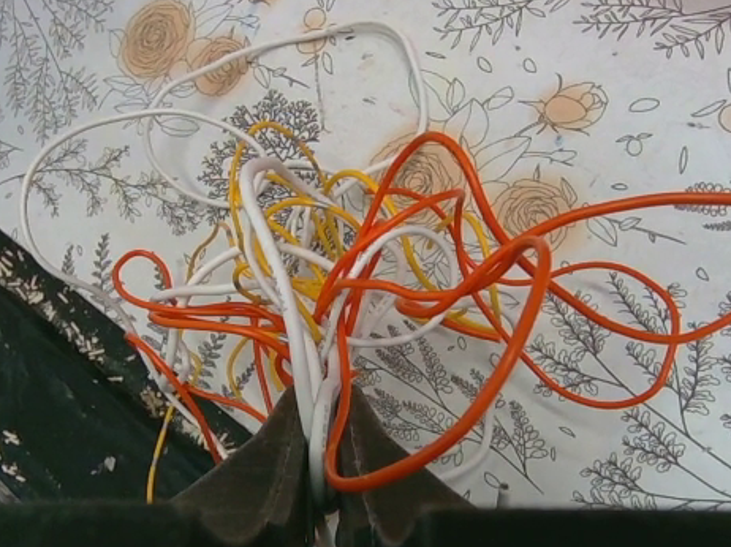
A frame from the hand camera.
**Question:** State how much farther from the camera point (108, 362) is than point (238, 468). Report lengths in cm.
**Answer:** Point (108, 362) is 17.4 centimetres farther back.

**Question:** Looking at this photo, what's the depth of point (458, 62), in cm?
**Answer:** I'd estimate 22.9 centimetres.

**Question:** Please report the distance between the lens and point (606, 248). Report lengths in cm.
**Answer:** Depth: 19.7 centimetres.

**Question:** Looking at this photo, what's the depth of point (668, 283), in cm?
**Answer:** That's 18.9 centimetres.

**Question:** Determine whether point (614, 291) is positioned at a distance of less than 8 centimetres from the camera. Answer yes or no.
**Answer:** no

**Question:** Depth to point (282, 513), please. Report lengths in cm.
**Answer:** 7.3 centimetres from the camera.

